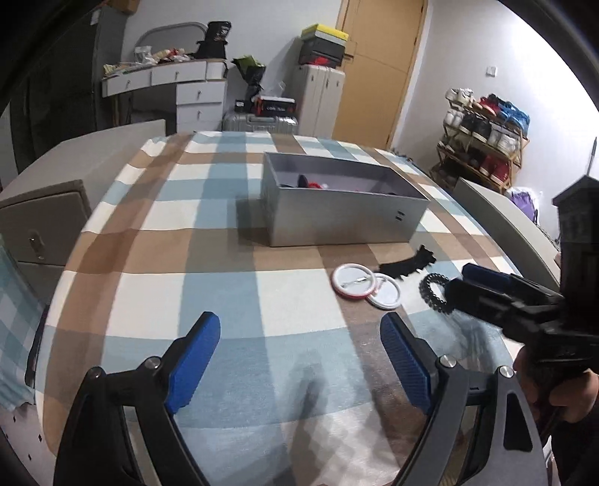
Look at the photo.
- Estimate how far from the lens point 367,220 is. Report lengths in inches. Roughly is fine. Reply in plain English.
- Relative to the camera, point 367,220 sits at a depth of 9 inches.
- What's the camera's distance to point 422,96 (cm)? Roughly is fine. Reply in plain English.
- Looking through the camera, point 422,96 is about 167 centimeters away.
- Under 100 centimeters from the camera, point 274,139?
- yes
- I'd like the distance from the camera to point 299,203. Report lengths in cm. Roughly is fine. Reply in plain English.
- The camera is separated from point 299,203 by 20 centimeters.
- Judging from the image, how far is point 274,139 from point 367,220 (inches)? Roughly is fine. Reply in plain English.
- Taking depth into account, point 274,139 and point 367,220 are 15 inches apart.
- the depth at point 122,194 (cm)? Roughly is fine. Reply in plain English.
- The z-distance from the camera to point 122,194 is 25 centimeters.
